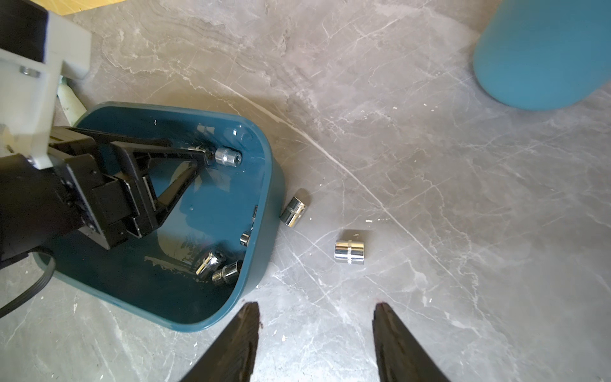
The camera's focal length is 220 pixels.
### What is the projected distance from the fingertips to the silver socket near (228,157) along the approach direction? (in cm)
16.5 centimeters

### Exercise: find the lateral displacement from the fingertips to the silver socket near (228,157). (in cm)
left by 9.2 centimeters

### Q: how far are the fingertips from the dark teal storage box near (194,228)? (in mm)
203 millimeters

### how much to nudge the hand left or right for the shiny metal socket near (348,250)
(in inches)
right by 1.3 inches

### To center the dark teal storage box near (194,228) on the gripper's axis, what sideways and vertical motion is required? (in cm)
left by 13.5 centimeters, down by 5.8 centimeters

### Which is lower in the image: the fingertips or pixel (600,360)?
pixel (600,360)

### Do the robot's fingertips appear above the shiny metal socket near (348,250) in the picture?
no

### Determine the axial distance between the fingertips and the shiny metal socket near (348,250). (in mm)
89 millimeters

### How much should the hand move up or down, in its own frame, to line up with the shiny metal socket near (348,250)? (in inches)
down by 1.6 inches

